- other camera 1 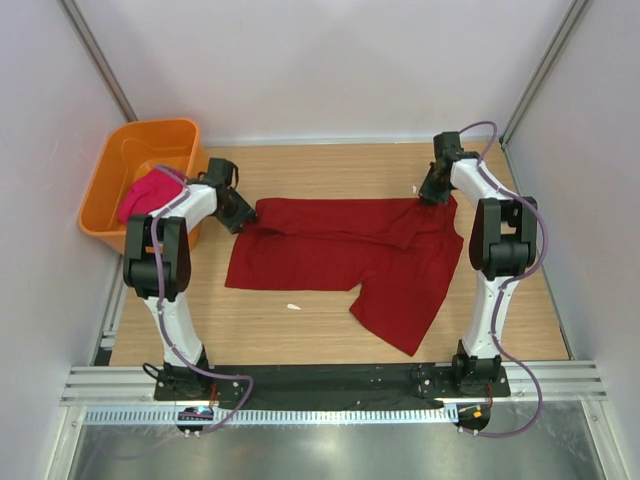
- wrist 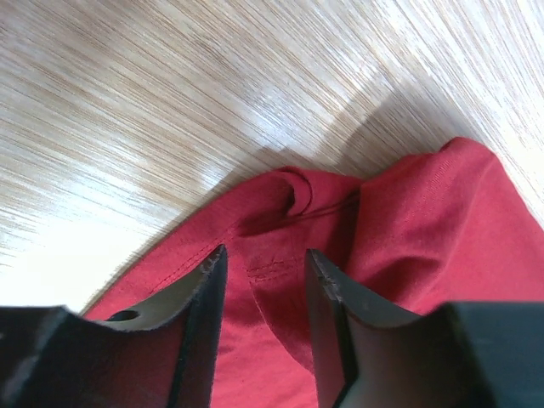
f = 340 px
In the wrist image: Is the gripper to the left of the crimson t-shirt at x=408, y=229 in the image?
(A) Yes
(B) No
A
